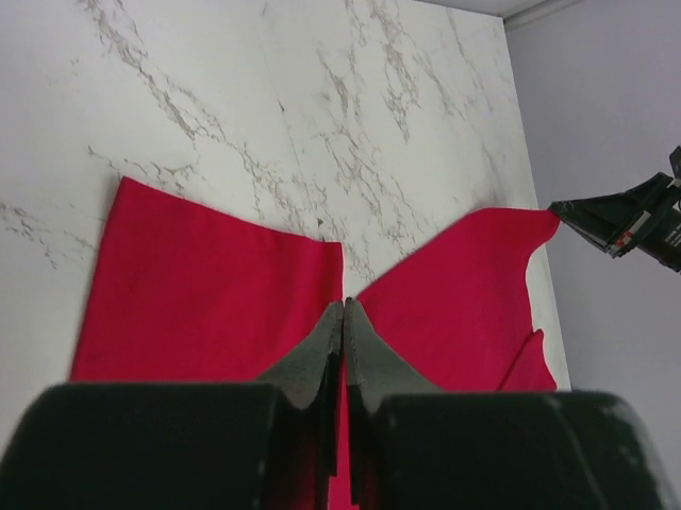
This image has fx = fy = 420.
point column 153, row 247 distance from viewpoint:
212 millimeters
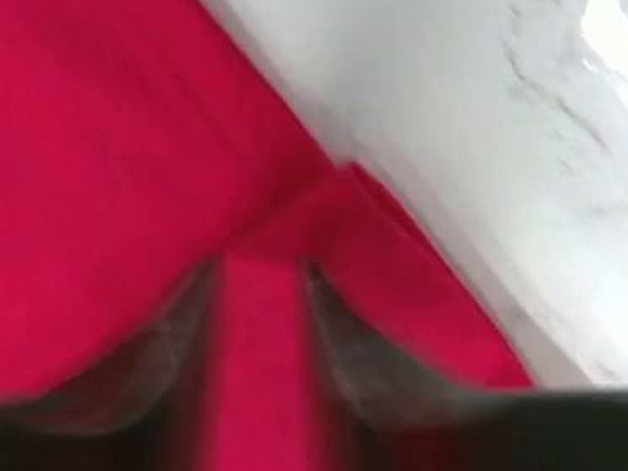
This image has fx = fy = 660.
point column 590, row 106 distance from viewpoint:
135 millimeters
